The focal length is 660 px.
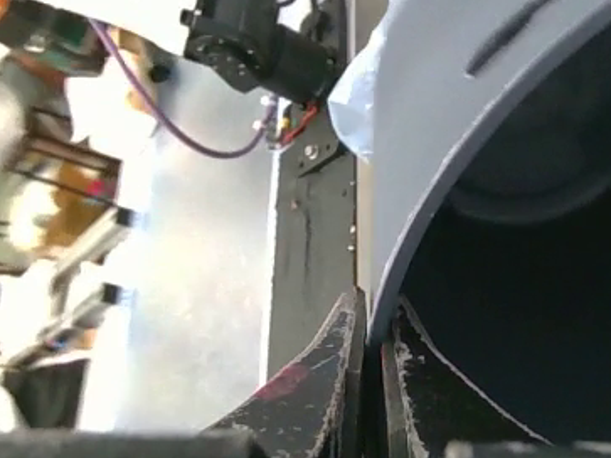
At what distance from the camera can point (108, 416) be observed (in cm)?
86.0

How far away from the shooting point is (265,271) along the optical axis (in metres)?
0.65

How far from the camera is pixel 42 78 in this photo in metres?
2.68

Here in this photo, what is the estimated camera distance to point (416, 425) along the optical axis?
77 millimetres

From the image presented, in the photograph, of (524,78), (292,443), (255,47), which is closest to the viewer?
(292,443)

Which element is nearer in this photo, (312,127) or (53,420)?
(312,127)

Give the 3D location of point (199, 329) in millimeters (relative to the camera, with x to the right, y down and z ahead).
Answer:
(-111, 107, 727)

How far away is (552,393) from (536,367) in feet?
0.04

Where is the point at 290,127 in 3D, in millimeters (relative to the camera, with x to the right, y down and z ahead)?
(-14, -104, 683)

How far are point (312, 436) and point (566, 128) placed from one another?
0.771 feet

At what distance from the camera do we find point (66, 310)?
1.02m

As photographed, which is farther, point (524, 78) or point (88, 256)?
point (88, 256)

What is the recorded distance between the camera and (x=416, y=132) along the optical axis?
0.13 meters

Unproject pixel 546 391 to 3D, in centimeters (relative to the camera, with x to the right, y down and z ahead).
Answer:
(7.8, 5.3, 20.6)

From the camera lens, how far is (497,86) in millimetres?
100

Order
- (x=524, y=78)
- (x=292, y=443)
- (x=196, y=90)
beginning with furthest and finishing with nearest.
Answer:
(x=196, y=90)
(x=524, y=78)
(x=292, y=443)

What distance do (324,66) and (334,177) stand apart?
0.369 feet

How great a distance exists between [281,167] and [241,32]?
0.16 meters

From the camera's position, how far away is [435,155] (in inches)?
4.21

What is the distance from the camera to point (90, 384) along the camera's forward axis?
0.94 m

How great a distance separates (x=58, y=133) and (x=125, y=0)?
2.44 m

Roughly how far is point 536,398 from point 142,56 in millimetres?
938

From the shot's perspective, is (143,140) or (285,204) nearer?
(285,204)
